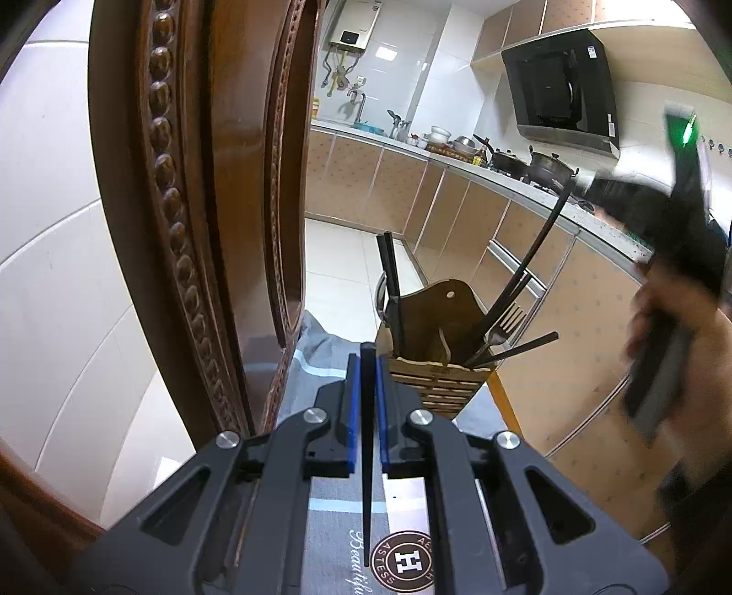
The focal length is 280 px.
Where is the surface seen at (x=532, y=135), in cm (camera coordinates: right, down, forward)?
(113.2, -106.3, 146.0)

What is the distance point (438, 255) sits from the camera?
159.4 centimetres

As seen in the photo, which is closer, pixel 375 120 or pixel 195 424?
pixel 195 424

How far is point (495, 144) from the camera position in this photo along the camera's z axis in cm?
190.7

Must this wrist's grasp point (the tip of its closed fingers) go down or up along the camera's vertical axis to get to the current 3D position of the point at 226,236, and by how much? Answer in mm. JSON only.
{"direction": "up", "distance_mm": 64}

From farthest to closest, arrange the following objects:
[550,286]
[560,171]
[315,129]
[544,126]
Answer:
[315,129] → [544,126] → [560,171] → [550,286]

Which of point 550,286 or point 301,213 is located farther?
point 550,286

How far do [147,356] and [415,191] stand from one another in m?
2.082

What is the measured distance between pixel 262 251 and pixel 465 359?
0.292m

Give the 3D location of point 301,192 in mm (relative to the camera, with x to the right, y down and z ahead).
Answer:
(-78, -117, 312)

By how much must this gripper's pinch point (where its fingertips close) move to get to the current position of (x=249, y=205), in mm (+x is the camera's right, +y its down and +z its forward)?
(-78, -91, 38)

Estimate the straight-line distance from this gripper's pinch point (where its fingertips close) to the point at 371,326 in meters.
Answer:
1.138

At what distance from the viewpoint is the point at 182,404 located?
0.117 m

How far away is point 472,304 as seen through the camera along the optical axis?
1.108 ft

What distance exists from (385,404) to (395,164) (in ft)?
7.164

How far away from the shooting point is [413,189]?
212.6 centimetres

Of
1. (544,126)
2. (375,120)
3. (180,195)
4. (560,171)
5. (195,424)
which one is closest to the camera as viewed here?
(180,195)

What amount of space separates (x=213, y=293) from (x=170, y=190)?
6.3 cm

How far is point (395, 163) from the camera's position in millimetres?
2007

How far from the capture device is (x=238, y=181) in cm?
14.3

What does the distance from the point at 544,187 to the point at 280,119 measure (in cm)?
137.5

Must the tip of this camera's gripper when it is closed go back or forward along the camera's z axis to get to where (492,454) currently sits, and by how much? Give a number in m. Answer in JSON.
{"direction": "back", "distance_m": 0.067}

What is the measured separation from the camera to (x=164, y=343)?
0.100m

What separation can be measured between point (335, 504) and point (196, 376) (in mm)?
238

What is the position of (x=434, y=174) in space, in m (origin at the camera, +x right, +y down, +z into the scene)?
(0.482, -0.834, 1.854)

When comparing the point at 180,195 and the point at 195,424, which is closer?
the point at 180,195

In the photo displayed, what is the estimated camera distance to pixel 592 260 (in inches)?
23.26
